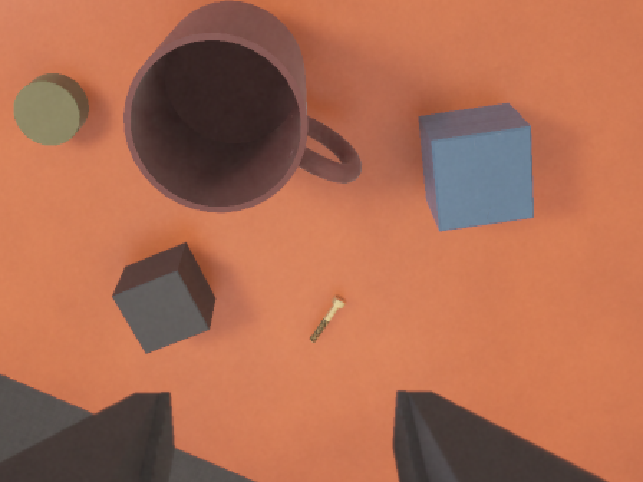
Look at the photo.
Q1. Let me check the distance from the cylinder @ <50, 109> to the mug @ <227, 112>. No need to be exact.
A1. 0.10 m

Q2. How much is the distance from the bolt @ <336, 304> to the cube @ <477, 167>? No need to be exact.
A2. 0.13 m

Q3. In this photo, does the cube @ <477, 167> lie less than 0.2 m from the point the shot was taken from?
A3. No

